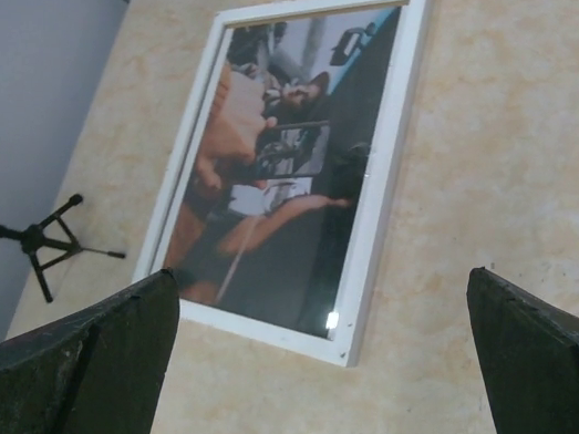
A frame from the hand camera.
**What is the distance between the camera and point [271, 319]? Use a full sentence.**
From where the picture was taken, point [271, 319] is about 535 mm away.

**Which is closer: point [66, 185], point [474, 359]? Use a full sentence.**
Of point [66, 185] and point [474, 359], the lower depth value goes to point [474, 359].

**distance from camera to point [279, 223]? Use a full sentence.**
The distance from the camera to point [279, 223] is 568 mm.

